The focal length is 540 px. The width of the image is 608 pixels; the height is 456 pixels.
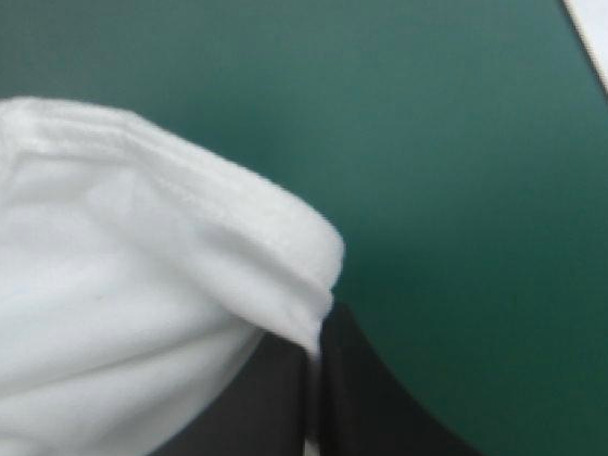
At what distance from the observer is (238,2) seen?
0.493 ft

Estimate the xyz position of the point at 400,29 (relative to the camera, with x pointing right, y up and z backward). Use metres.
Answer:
(0.028, 0.059, -0.156)

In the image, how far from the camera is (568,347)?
172mm

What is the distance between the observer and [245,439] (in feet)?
0.23

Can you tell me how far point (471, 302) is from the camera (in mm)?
168

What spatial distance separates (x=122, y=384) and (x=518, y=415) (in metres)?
0.12

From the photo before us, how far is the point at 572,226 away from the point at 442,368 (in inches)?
2.36

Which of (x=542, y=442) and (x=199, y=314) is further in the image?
(x=542, y=442)

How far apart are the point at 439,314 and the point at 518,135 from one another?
61mm

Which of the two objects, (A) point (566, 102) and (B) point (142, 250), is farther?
(A) point (566, 102)

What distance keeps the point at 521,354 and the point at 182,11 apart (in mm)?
146

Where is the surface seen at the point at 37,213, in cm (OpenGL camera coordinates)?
(-6.8, 0.4, -13.9)

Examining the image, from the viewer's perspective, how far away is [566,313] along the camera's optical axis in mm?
171

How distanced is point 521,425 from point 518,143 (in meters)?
0.09

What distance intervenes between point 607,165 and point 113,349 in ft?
0.50

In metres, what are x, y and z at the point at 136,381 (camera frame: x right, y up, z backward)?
(-0.040, -0.037, -0.131)

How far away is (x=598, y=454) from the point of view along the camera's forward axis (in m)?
0.18

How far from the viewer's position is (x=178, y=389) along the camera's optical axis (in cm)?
13.1

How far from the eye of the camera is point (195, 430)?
0.238 ft

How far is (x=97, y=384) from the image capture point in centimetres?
13.2
